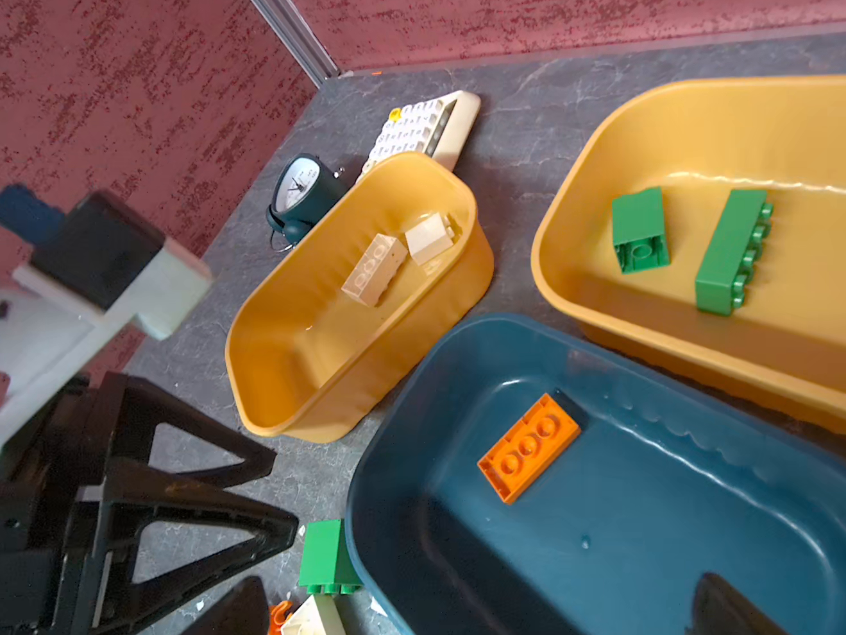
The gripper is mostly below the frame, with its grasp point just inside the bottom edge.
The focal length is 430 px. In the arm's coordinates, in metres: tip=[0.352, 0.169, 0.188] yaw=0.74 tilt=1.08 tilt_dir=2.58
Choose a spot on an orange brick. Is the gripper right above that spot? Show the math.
Orange brick: at (540, 436)
Where the gripper would land: (617, 632)
Error right in the picture ~ -0.029 m
Error up in the picture ~ 0.099 m
Picture right, in the arm's axes = (cos(yaw), sin(yaw)) = (cos(0.74), sin(0.74)) = (0.738, 0.674)
Picture up, in the arm's axes = (-sin(yaw), cos(yaw)) = (-0.674, 0.738)
Move = error right * picture right + error up * picture up = -0.029 * (0.738, 0.674) + 0.099 * (-0.674, 0.738) = (-0.088, 0.054) m
Goal = tip + move = (0.352, 0.169) + (-0.088, 0.054) = (0.264, 0.223) m
Distance to move = sqrt((-0.088)**2 + 0.054**2) = 0.103 m
Lined up (within 0.02 m)? 0.103 >= 0.02, so no
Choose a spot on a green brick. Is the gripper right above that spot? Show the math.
Green brick: at (741, 233)
Where the gripper would land: (617, 632)
Error right in the picture ~ 0.106 m
Error up in the picture ~ 0.182 m
Picture right, in the arm's axes = (cos(yaw), sin(yaw)) = (cos(0.74), sin(0.74)) = (0.738, 0.674)
Picture up, in the arm's axes = (-sin(yaw), cos(yaw)) = (-0.674, 0.738)
Move = error right * picture right + error up * picture up = 0.106 * (0.738, 0.674) + 0.182 * (-0.674, 0.738) = (-0.044, 0.206) m
Goal = tip + move = (0.352, 0.169) + (-0.044, 0.206) = (0.308, 0.375) m
Distance to move = sqrt((-0.044)**2 + 0.206**2) = 0.211 m
Lined up (within 0.02 m)? 0.211 >= 0.02, so no
